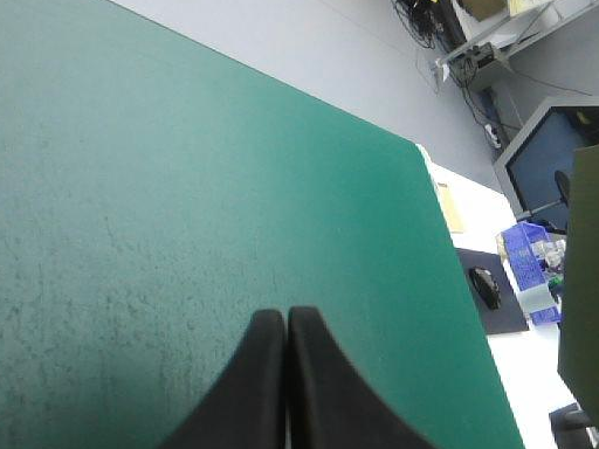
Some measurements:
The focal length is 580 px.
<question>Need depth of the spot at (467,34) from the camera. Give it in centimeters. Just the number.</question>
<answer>370.3</answer>
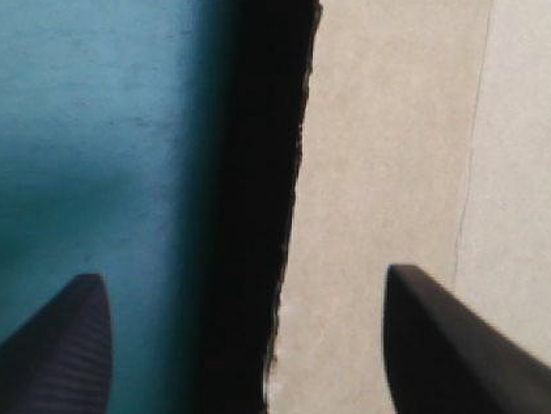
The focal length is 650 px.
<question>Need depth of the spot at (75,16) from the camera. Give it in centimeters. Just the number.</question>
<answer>13.4</answer>
